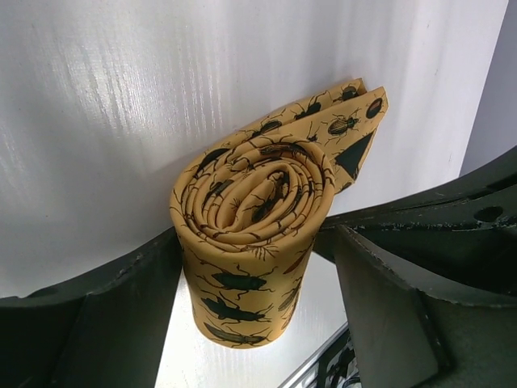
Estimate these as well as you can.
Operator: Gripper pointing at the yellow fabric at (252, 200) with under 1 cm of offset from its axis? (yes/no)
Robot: no
